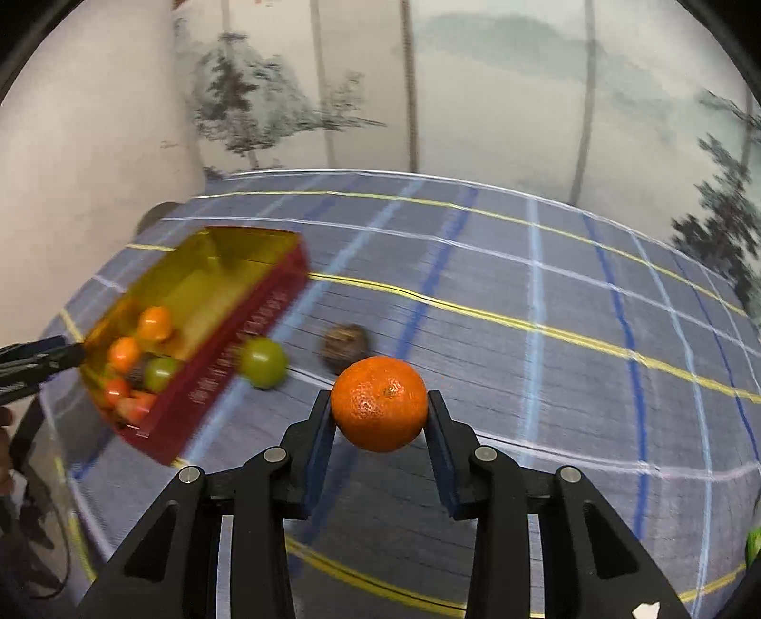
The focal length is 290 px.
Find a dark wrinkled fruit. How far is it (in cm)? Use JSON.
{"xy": [346, 344], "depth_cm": 20.0}
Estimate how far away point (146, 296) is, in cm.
26.2
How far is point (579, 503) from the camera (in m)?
0.051
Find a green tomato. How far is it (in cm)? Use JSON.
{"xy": [263, 363], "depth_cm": 18.7}
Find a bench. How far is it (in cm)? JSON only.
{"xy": [547, 381], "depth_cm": 19.0}
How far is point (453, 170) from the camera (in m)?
0.767
